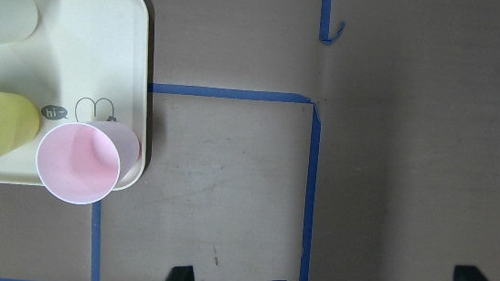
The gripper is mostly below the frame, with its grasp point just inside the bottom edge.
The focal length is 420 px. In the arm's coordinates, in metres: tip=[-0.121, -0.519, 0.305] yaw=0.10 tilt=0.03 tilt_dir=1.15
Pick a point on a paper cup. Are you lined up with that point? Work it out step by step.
Paper cup: pixel (82, 157)
Where the gripper would land: (304, 149)
Gap right in the picture: about -0.232 m
Gap up in the picture: about 0.001 m
Picture right, in the arm's axes = (cos(yaw), sin(yaw)) = (cos(0.10), sin(0.10)) = (0.995, 0.100)
Picture up, in the arm's axes = (-sin(yaw), cos(yaw)) = (-0.100, 0.995)
Move = gap right * picture right + gap up * picture up = -0.232 * (0.995, 0.100) + 0.001 * (-0.100, 0.995) = (-0.231, -0.022) m
New position = tip + move = (-0.121, -0.519) + (-0.231, -0.022) = (-0.352, -0.541) m
Distance to move = sqrt((-0.231)^2 + (-0.022)^2) = 0.232 m
Lined up (within 0.02 m)? 0.232 >= 0.02, so no
